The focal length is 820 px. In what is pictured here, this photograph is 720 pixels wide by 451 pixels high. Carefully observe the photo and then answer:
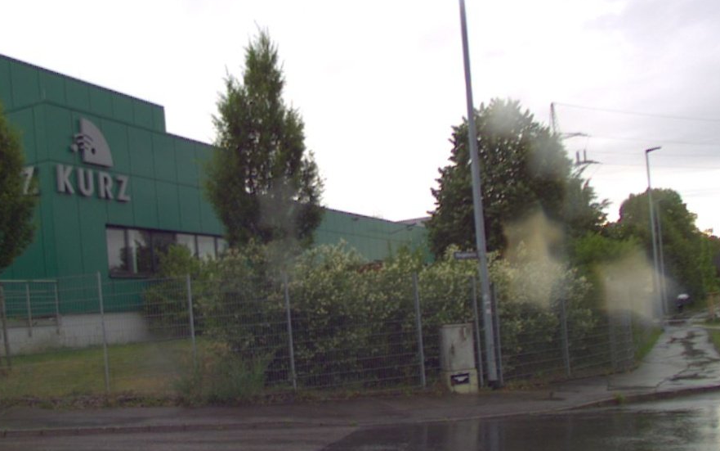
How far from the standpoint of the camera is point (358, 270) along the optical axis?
18036 millimetres

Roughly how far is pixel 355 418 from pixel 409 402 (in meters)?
2.12

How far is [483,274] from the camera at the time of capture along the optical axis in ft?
52.4

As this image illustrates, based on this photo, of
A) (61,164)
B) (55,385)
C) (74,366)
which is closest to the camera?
(55,385)

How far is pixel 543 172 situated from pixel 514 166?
2.61ft

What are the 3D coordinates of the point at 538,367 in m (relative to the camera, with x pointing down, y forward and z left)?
(2.89, 17.51, -3.68)

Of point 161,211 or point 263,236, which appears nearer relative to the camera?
point 263,236

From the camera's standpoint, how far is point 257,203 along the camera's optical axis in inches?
703

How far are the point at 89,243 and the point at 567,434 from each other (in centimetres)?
1340

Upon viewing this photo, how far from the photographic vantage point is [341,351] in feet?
50.1

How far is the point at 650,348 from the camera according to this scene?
32.6 meters

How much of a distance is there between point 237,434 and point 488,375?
20.6ft

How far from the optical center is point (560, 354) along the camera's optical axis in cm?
1890

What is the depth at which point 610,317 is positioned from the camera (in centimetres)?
2054

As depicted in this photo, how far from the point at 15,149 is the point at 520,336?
10870mm

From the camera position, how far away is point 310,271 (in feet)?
50.6

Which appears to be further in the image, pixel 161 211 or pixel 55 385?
pixel 161 211

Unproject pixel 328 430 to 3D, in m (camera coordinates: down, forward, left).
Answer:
(2.82, 11.41, 0.45)

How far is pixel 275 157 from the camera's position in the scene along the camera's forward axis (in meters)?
17.0

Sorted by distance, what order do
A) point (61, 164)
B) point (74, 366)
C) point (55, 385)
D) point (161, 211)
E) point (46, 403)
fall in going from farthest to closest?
point (161, 211)
point (61, 164)
point (74, 366)
point (55, 385)
point (46, 403)

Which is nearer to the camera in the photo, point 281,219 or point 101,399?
point 101,399

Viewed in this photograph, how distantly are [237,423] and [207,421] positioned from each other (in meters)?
1.41

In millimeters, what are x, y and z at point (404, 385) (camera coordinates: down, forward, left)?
(2963, 15593, -828)
